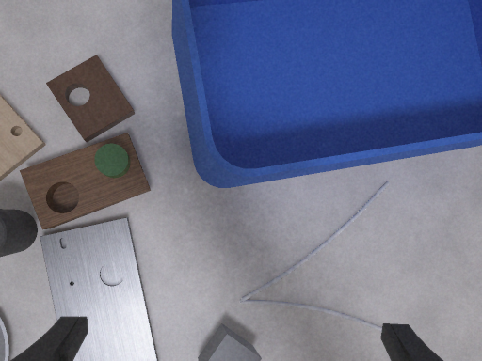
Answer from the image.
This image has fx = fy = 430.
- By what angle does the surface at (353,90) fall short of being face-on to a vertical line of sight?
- About 0°.
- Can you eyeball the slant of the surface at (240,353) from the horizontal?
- About 0°.
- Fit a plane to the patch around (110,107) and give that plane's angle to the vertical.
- About 90°.
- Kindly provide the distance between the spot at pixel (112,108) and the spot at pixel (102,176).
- About 3 inches.
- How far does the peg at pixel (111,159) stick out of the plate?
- About 1 inch.
